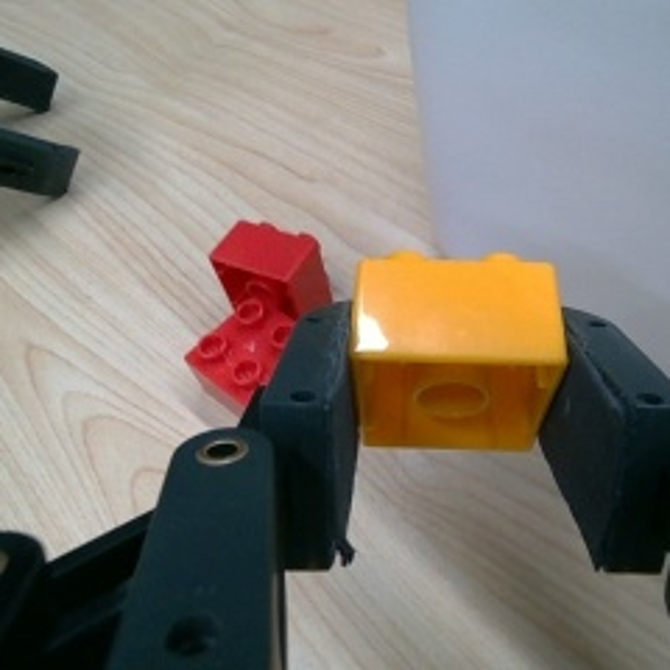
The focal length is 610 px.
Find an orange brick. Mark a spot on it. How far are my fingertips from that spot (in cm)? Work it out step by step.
Where the fingertips would meet: pixel (448, 370), depth ≈ 11.2 cm
Orange brick: pixel (453, 347), depth ≈ 8.6 cm
Forward = object depth - fingertip depth = 8.6 - 11.2 = -2.6 cm
Right of the fingertips ≈ -0.1 cm
Down from the fingertips ≈ -0.5 cm
Straight-line distance = sqrt(forward^2 + right^2 + down^2) = sqrt((-2.6)^2 + (-0.1)^2 + (-0.5)^2) = 2.6 cm
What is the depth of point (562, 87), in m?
0.122
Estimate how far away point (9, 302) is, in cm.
23.7
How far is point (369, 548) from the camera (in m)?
0.167
